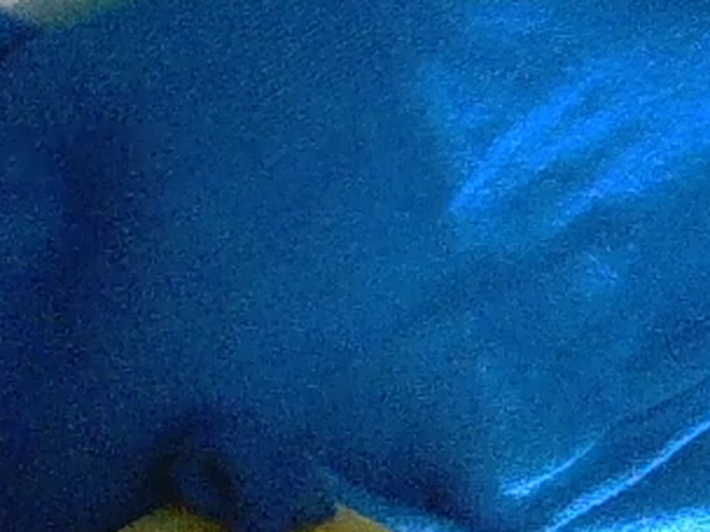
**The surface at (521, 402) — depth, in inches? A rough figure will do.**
5

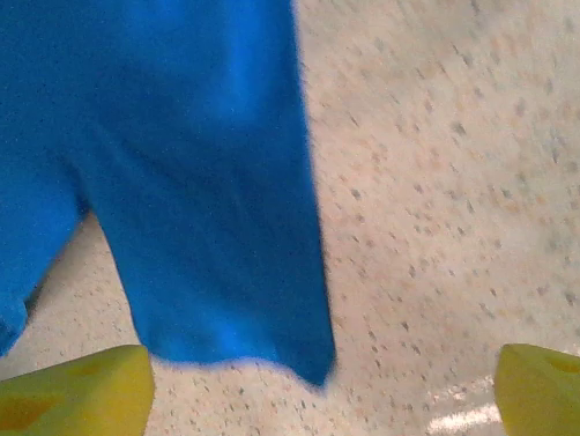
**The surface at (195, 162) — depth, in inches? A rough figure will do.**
9

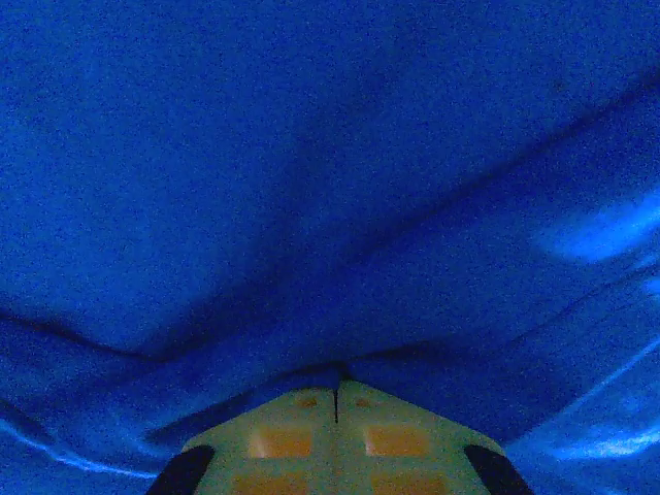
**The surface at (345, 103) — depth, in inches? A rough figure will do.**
3

